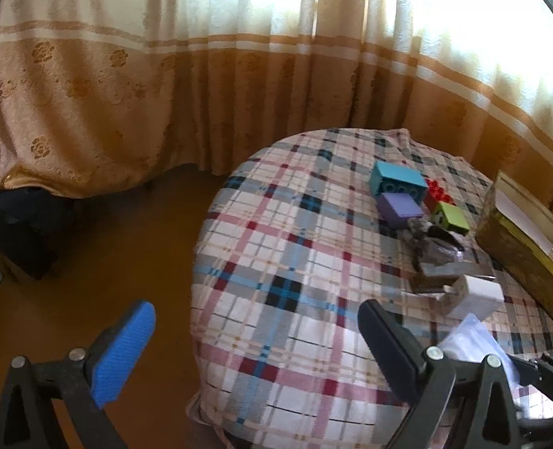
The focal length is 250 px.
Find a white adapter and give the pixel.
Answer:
(476, 296)

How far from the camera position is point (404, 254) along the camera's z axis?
0.676ft

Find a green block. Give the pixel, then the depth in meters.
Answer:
[451, 218], 0.206 meters

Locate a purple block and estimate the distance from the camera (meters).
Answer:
(399,208), 0.226 meters

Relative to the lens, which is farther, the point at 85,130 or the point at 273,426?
the point at 85,130

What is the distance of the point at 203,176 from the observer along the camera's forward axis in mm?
1321

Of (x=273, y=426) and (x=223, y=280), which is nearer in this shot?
(x=273, y=426)

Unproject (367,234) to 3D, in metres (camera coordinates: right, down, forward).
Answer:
(0.086, 0.009, 0.219)

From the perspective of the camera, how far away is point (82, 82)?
1.743ft

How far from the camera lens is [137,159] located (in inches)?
36.92

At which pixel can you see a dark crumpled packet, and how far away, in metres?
(437, 248), 0.175 metres

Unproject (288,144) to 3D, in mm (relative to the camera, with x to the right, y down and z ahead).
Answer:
(18, -110, 326)

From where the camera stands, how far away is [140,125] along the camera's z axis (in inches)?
34.41

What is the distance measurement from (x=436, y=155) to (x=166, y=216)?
1.095 m

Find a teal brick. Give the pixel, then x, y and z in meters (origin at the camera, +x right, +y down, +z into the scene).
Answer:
[397, 182], at (0.139, -0.049, 0.254)

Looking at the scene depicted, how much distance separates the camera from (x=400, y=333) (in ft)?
0.254

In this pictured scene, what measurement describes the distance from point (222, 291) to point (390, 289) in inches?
5.06

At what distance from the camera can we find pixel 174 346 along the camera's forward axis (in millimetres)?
681

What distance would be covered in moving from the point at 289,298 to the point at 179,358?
701 mm

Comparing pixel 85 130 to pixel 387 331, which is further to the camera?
pixel 85 130

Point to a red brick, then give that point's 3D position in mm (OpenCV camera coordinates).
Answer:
(437, 192), at (210, -43, 267)

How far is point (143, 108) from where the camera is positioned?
0.855 m

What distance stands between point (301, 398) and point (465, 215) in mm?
317
